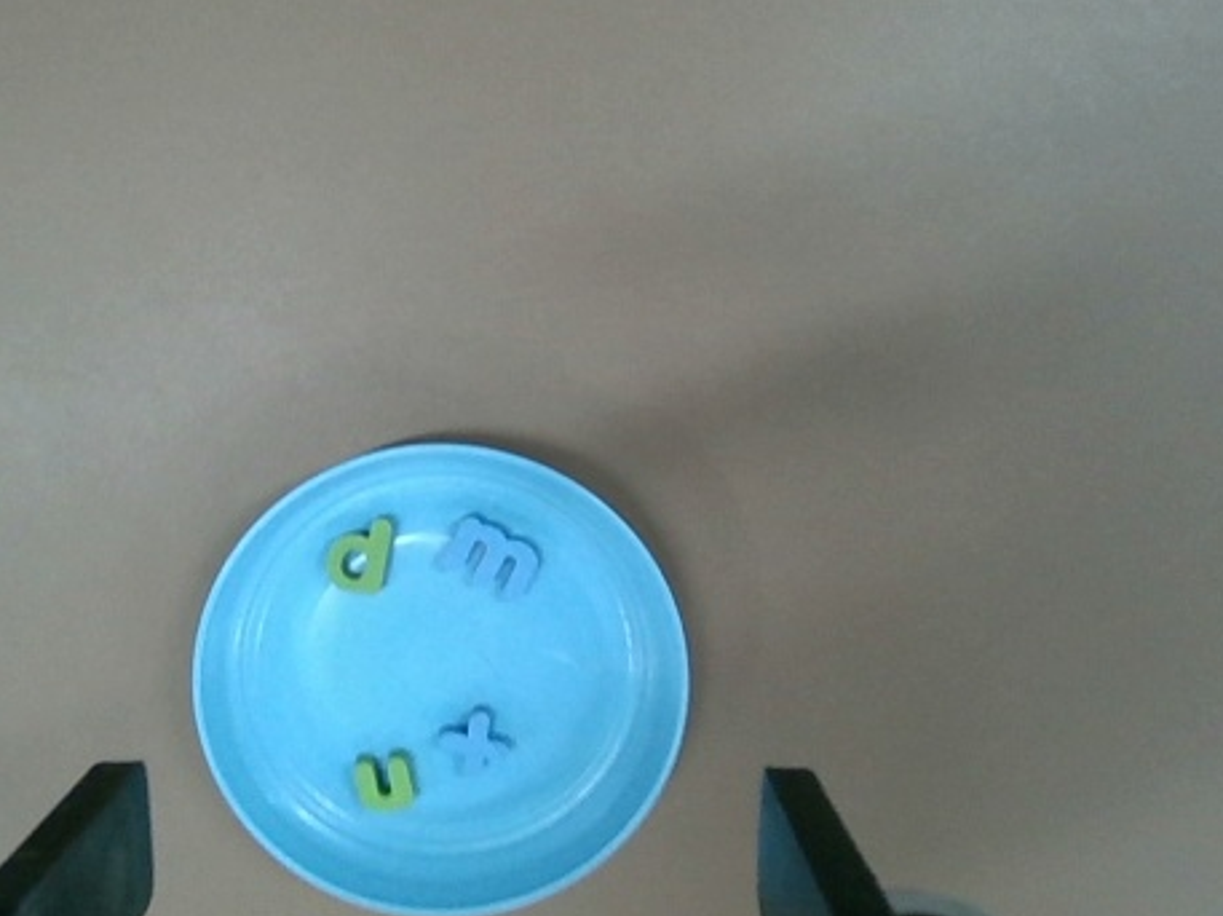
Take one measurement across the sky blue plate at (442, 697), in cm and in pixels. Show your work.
Real size: about 20.0 cm
Opposite edges: (194, 681), (686, 681)
Apparent size = 686 - 194 = 492 px
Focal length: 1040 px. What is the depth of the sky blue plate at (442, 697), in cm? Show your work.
Depth = focal length * real size / apparent size = 1040 * 20.0 / 492 = 42.3 cm
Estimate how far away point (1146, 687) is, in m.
0.45
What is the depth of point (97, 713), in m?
0.45
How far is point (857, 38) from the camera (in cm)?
41.3
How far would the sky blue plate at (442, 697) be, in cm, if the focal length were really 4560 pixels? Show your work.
Depth = focal length * real size / apparent size = 4560 * 20.0 / 492 = 185.4 cm
